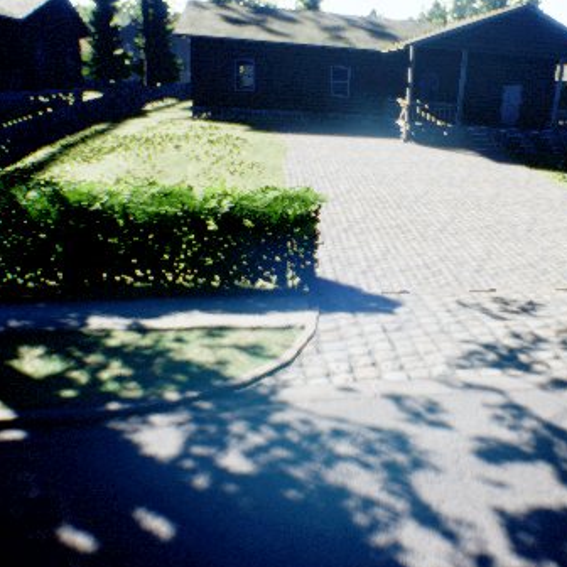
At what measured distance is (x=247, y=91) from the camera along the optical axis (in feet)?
90.9

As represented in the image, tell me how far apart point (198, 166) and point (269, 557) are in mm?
14635

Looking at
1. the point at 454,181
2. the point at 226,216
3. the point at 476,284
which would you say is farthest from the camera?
the point at 454,181

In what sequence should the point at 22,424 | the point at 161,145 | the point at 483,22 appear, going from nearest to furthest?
the point at 22,424 < the point at 161,145 < the point at 483,22

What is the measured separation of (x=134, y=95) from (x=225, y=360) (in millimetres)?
29469

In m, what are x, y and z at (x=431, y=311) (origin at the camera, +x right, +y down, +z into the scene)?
(2.61, 0.48, 9.37)

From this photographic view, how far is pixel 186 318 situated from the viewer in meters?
9.02

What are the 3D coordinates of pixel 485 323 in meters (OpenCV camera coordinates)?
(3.40, 0.66, 8.84)

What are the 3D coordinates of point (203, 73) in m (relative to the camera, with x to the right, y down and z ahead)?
(-4.02, -10.72, 27.31)

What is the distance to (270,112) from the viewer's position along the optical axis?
28.2 metres

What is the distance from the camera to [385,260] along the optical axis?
1168 centimetres

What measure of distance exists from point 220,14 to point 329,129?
9.22 meters

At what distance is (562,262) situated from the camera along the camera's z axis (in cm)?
1176

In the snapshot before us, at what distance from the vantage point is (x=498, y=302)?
385 inches

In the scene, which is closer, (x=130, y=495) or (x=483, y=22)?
(x=130, y=495)

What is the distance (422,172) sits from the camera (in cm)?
1901

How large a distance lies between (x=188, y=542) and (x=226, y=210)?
5.63 meters

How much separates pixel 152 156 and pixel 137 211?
9.86 m

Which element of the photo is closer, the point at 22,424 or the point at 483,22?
the point at 22,424

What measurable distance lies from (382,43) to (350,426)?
1001 inches

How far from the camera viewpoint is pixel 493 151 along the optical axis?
77.0 feet

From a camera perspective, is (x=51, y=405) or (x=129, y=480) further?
(x=51, y=405)

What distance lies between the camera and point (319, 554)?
15.9 feet
